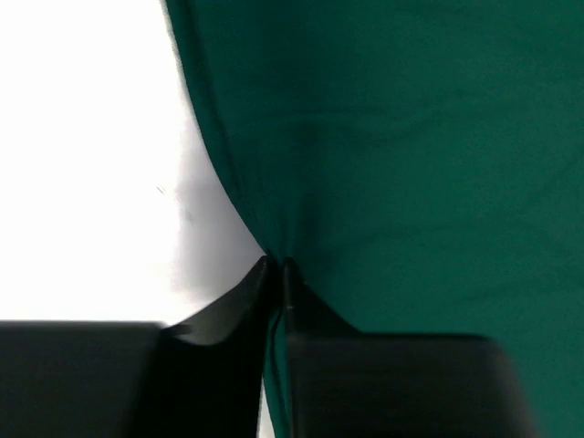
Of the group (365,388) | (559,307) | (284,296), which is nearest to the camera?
(365,388)

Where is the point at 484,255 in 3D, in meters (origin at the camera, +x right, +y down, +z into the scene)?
(0.093, 0.017, 0.170)

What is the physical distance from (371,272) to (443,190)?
1.87 inches

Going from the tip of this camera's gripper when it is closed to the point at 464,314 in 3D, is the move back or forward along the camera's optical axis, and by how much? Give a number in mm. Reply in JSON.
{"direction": "forward", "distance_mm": 32}

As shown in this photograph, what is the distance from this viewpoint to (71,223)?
130 millimetres

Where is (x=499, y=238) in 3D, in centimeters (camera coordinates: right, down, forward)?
(9.9, 0.8, 16.8)

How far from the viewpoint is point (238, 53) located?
120mm

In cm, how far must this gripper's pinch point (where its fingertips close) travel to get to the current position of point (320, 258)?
1.9

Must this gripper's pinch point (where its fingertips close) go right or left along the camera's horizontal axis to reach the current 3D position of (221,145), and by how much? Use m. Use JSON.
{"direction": "left", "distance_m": 0.019}

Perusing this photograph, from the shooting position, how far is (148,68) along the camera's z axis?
0.11m

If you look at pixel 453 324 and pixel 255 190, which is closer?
pixel 255 190

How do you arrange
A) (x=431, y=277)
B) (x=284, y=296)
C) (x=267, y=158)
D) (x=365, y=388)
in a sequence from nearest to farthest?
1. (x=365, y=388)
2. (x=284, y=296)
3. (x=267, y=158)
4. (x=431, y=277)

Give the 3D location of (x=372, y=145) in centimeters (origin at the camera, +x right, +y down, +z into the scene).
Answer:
(3.2, -3.0, 14.1)

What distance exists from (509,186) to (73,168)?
17.7 cm

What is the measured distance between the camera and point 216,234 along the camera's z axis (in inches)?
5.58

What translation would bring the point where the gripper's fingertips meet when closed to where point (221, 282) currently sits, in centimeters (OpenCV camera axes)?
(-2.4, 0.8, 0.2)

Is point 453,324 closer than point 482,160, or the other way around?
point 482,160

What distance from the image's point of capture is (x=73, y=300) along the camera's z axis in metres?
0.14

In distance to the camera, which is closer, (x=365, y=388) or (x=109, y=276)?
(x=365, y=388)

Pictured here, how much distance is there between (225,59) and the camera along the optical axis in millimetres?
119

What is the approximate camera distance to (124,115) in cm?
11.9

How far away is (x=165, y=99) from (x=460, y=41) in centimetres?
10.9

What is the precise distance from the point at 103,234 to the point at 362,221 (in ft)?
0.34

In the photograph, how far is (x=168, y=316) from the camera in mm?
154

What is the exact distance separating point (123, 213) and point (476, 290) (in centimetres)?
16.6

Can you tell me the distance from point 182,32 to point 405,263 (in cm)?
12.8

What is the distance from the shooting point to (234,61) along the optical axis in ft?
0.40
